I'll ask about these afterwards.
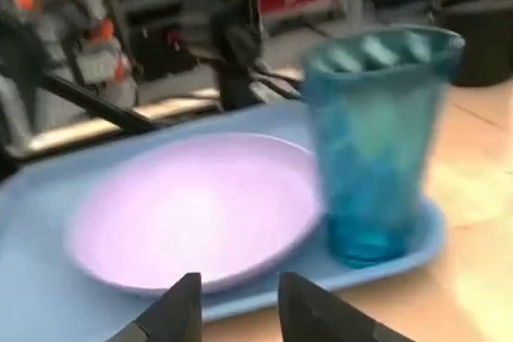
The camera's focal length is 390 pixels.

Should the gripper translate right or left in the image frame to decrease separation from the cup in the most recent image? right
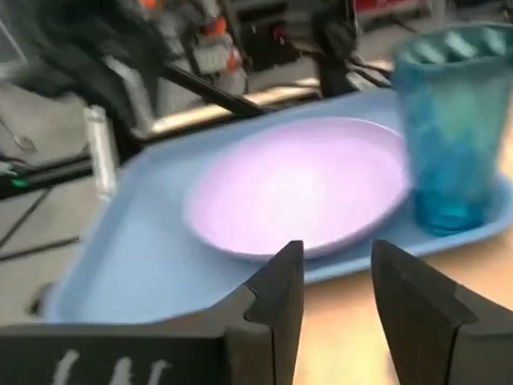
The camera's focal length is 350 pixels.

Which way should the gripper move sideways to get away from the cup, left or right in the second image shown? left
